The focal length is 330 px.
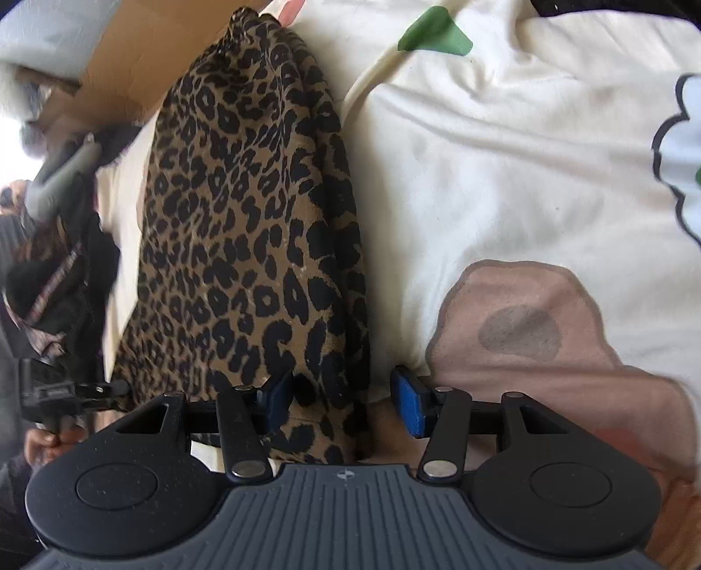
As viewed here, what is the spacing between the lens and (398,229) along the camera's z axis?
16.5 centimetres

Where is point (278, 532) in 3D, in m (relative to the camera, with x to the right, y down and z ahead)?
(-0.012, 0.037, 0.042)

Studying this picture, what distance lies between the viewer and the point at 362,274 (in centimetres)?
16.3

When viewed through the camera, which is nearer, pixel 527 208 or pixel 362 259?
pixel 527 208

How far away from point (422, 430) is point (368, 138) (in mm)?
164

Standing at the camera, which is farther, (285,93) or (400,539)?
(285,93)

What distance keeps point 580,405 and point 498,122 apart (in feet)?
0.45

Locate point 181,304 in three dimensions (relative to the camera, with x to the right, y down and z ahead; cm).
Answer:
(-15.1, 0.4, 26.4)

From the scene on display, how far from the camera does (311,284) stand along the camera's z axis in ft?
0.53

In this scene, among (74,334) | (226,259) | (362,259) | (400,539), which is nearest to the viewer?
(400,539)

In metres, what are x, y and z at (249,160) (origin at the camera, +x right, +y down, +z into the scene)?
(-0.074, -0.104, 0.217)

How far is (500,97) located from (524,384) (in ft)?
0.47

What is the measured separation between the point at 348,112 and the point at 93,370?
570 millimetres

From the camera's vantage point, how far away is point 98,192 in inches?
19.88

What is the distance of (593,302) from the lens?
10.5cm

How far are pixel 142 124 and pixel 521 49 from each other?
0.80 meters

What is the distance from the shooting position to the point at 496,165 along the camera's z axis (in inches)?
5.35

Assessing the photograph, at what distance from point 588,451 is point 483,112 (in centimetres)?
16.1

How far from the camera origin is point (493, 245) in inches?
5.33

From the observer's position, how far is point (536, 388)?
4.53 inches

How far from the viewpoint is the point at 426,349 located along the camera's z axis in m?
0.14

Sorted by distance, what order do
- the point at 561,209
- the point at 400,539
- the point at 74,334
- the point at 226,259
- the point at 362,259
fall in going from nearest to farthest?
the point at 400,539, the point at 561,209, the point at 362,259, the point at 226,259, the point at 74,334

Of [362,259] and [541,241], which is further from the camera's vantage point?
[362,259]
